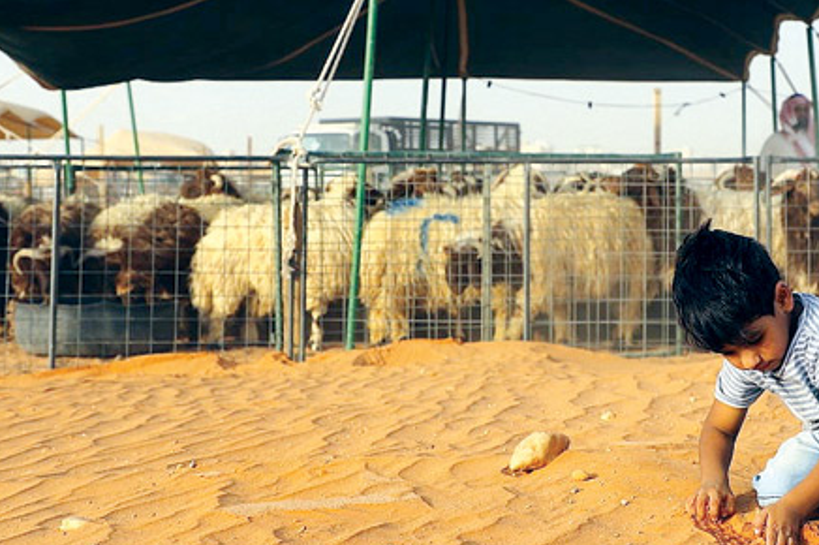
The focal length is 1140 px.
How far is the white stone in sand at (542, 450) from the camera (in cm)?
466.4
